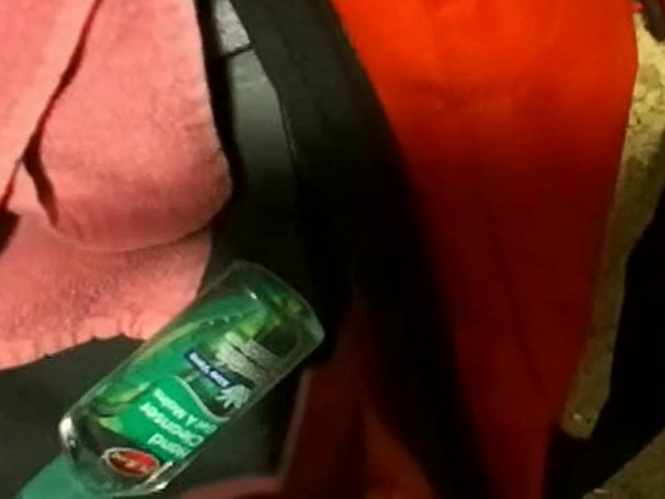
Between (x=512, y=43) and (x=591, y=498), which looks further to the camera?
(x=591, y=498)

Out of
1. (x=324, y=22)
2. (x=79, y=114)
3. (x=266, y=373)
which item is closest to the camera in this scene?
(x=324, y=22)

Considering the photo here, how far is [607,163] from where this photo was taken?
304 millimetres

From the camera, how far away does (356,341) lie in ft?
1.136

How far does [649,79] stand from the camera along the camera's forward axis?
36.1 cm

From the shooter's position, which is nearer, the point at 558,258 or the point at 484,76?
the point at 484,76

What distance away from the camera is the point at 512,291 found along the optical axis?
310mm

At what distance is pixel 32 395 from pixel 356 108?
0.166 metres

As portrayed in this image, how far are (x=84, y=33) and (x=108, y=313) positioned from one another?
94 mm

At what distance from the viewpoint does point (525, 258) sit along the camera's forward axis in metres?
0.306

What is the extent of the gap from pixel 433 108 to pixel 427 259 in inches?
1.82

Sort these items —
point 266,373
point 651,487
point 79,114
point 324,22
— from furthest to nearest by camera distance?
point 651,487
point 266,373
point 79,114
point 324,22

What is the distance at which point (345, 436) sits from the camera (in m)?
0.135

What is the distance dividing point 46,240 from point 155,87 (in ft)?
0.198

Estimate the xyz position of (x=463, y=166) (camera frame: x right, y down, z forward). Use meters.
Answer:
(0.033, -0.021, 0.292)

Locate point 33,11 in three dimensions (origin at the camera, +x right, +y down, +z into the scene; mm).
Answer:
(-71, -57, 292)

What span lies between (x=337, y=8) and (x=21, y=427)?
19.8cm

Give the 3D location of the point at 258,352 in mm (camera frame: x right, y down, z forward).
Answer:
(-22, 32, 356)

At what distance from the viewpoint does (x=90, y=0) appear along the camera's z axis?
0.957 feet

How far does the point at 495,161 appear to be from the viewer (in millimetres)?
291

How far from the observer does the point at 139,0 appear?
11.55 inches

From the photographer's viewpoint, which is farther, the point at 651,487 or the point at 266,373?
the point at 651,487

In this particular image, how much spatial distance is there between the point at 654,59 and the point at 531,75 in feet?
0.309
